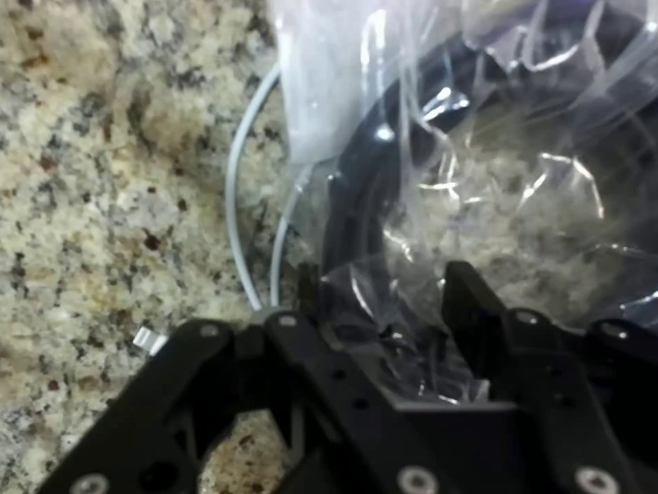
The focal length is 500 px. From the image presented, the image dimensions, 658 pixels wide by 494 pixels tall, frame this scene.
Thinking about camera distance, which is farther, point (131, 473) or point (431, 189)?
point (431, 189)

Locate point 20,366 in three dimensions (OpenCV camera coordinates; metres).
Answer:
(-0.105, 0.041, 0.164)

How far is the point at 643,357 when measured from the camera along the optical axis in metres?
0.113

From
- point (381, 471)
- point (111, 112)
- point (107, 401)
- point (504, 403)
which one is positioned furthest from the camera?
point (107, 401)

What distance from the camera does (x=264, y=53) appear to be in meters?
0.147

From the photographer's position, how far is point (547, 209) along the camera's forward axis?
0.169m

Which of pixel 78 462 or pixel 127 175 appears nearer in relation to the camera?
pixel 78 462

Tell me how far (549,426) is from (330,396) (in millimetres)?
36

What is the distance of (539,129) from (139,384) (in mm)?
135

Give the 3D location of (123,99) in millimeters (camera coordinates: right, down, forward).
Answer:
(-61, -44, 146)

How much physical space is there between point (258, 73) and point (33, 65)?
65 millimetres

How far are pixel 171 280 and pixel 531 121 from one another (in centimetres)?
12.4

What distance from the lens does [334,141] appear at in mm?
155

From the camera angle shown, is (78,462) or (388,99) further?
(388,99)

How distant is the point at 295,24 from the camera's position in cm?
14.5

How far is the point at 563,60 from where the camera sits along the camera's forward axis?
0.490ft

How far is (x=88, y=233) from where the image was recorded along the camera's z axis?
0.509ft

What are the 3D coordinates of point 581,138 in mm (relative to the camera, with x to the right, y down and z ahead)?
(78, -34, 161)

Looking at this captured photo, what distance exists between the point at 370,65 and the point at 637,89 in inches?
3.09

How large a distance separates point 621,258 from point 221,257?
13.3 cm

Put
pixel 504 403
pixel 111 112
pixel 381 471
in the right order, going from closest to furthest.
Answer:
pixel 381 471 < pixel 504 403 < pixel 111 112

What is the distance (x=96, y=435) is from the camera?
85mm

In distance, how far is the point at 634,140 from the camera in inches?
6.32
